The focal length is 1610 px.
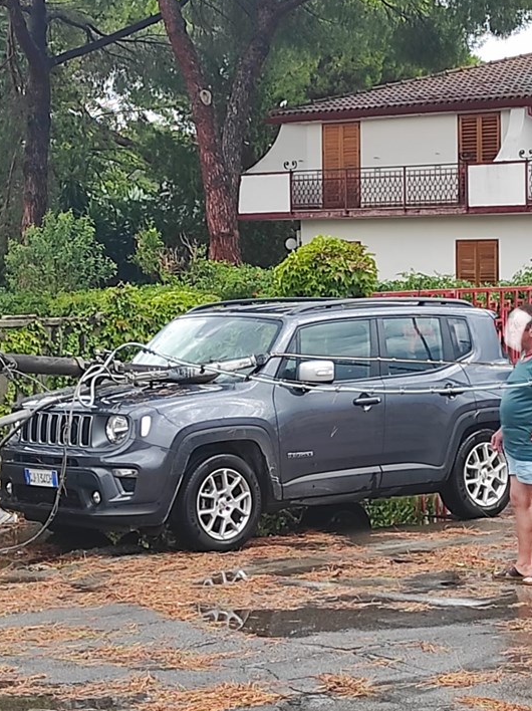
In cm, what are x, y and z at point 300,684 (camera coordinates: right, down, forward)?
(17, 163, 803)

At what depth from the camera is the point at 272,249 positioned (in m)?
46.1

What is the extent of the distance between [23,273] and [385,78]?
16640 mm

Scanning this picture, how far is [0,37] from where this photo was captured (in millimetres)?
41989

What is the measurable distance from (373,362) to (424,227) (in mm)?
30306

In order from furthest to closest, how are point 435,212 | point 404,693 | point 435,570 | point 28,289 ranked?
point 435,212 > point 28,289 > point 435,570 > point 404,693

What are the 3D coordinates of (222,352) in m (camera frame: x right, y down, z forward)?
(-0.36, -0.02, 13.36)

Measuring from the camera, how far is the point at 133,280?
43937mm

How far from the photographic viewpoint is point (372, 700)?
25.1 ft

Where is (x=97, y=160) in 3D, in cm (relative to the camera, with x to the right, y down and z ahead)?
(-471, -547, 4511)

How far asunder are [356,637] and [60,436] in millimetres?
4048

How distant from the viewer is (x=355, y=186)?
44.5 metres

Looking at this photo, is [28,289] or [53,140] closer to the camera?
[28,289]

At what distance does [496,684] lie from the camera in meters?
7.94

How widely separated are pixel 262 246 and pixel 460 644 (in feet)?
123

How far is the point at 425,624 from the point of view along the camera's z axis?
9535mm

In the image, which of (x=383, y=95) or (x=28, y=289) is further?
(x=383, y=95)

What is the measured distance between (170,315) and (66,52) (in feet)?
91.9

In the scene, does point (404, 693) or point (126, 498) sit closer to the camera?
point (404, 693)

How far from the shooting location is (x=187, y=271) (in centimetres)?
3668

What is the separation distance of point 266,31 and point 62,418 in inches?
1088

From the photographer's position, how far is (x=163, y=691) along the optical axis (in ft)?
26.1

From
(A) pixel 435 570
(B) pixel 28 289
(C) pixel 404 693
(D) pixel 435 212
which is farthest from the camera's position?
(D) pixel 435 212
